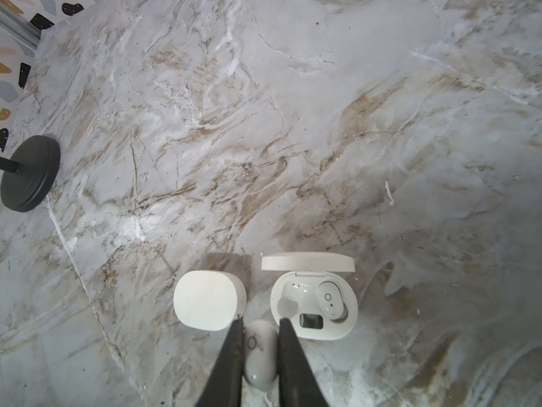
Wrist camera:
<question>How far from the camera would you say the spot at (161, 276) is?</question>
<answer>22.5 centimetres</answer>
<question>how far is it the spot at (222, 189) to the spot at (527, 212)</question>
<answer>22.3 centimetres</answer>
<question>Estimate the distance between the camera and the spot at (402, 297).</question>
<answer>16.0 centimetres</answer>
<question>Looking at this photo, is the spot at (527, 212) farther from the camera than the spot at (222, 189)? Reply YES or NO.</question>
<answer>NO</answer>
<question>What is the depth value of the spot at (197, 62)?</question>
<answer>28.3 centimetres</answer>
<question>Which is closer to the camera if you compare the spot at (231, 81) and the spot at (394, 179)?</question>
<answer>The spot at (394, 179)</answer>
